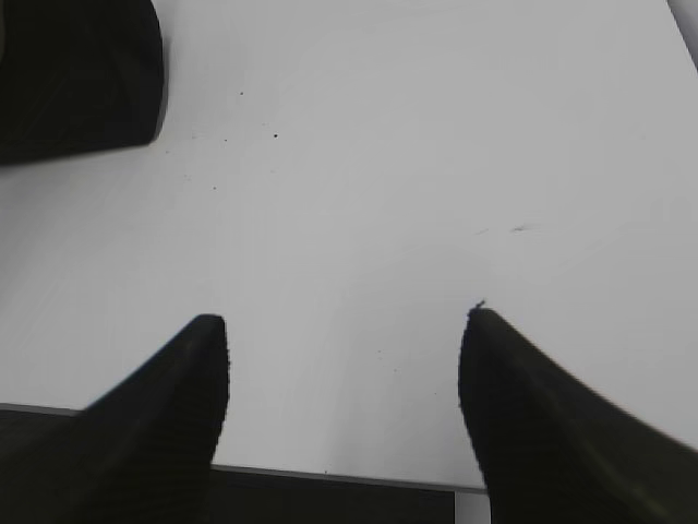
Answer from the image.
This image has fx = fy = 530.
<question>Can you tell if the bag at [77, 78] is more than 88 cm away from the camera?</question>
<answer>no</answer>
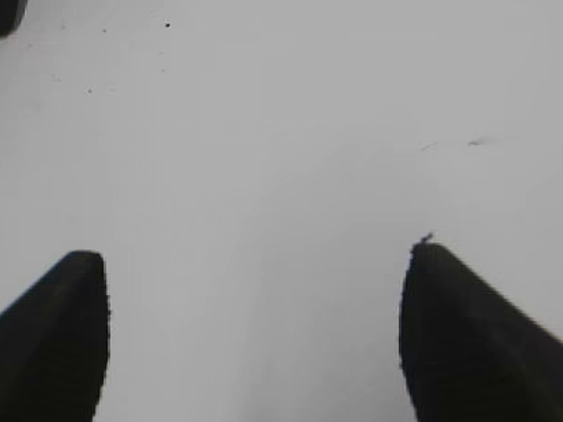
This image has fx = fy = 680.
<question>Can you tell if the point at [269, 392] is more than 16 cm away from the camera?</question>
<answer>yes</answer>
